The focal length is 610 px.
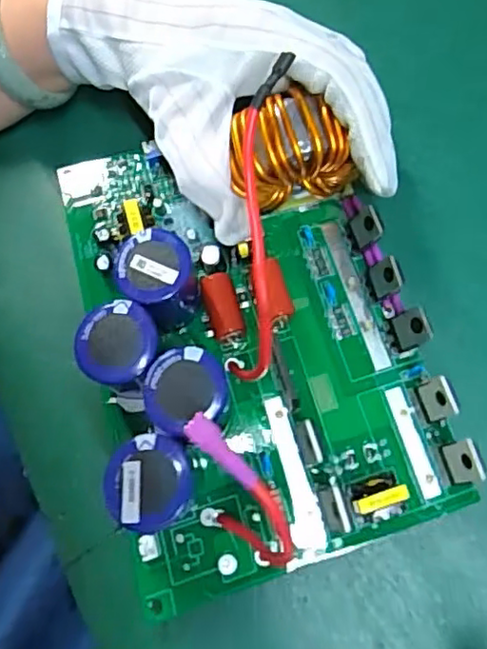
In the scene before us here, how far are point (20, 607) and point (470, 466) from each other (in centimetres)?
20.7

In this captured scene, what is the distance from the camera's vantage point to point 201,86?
0.246 metres

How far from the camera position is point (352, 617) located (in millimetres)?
270

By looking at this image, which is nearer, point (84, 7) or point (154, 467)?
point (154, 467)

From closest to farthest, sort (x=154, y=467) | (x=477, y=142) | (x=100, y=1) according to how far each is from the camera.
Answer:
(x=154, y=467)
(x=100, y=1)
(x=477, y=142)

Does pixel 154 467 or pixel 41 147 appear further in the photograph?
pixel 41 147

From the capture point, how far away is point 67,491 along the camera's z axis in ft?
0.934

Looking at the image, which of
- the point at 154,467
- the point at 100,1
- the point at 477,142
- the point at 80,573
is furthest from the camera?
the point at 477,142

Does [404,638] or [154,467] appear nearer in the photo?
[154,467]

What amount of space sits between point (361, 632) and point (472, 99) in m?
0.252

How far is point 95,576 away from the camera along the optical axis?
0.914 ft

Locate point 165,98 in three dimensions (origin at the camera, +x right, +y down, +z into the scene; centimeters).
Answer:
(-3.4, -9.9, 25.3)

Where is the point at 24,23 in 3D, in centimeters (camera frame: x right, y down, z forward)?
(-10.3, -14.1, 26.6)

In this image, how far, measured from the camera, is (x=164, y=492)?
22.1cm

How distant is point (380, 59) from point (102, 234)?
178 mm

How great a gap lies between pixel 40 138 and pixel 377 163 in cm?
18.6

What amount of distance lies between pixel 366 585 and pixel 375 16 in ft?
0.924

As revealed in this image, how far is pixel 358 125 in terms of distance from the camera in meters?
0.234

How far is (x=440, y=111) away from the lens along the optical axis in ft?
1.022

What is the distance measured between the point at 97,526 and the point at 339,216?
0.561ft

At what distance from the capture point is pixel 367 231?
0.274 m

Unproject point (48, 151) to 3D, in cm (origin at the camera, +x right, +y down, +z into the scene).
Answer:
(-10.3, -9.3, 31.6)

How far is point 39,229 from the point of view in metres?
0.309
